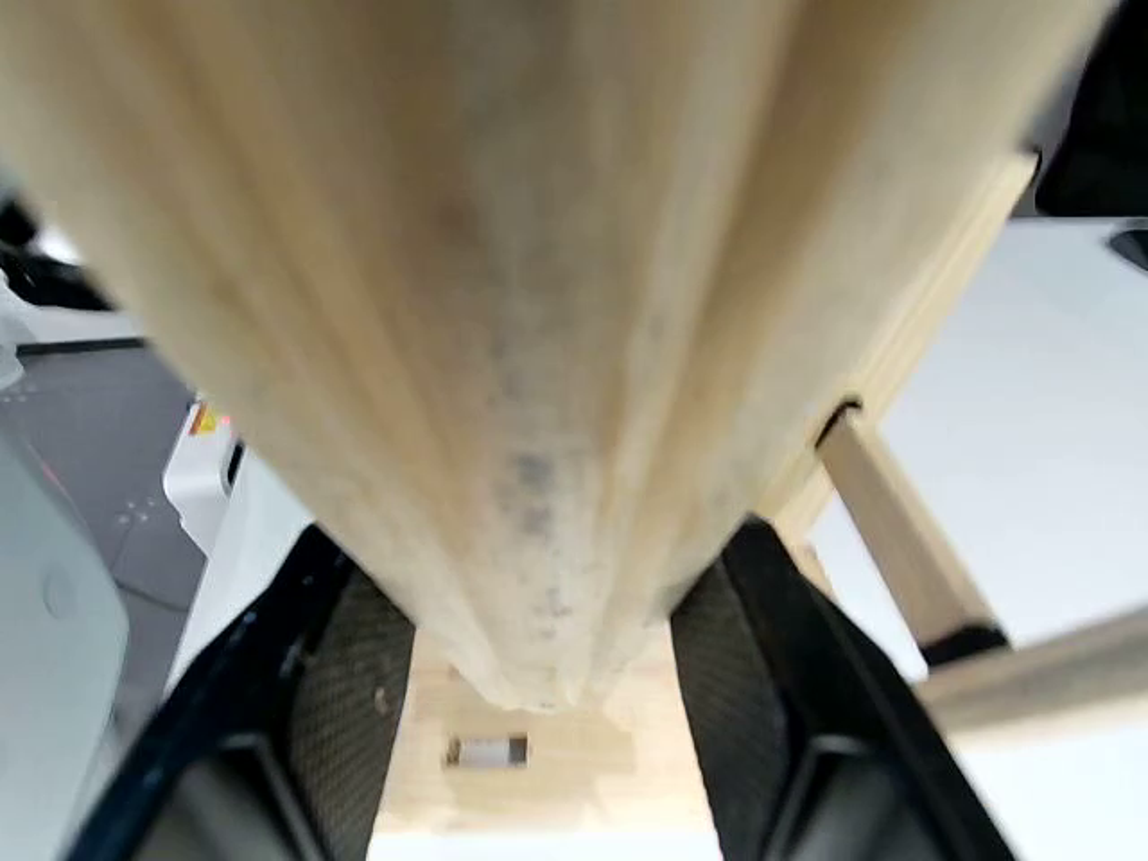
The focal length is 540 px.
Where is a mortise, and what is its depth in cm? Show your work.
Location: (463, 752)
Opposite edges: (445, 754), (525, 750)
Span in pixels = √((525 - 445)² + (754 - 750)²) = 80 px
Real span ≈ 3.5 cm
Depth = focal length × real span / span in pixels = 540 × 3.5 / 80 = 23.6 cm
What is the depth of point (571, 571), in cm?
6.1
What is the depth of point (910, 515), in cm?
18.6
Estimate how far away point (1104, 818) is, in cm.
24.1
